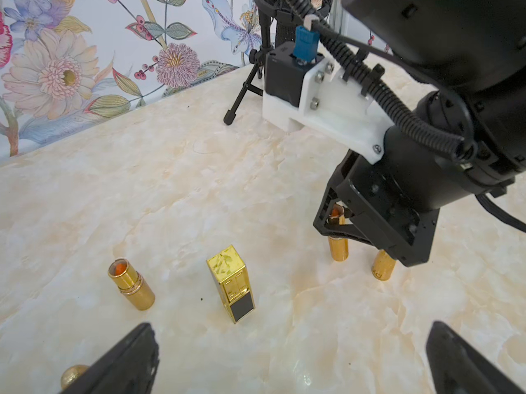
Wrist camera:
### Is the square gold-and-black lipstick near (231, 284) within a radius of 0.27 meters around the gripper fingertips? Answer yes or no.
Yes

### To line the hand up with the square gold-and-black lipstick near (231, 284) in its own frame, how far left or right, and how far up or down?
0.047 meters to the left, 0.075 meters down

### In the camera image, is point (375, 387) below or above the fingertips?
Below

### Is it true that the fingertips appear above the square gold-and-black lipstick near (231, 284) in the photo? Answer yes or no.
No

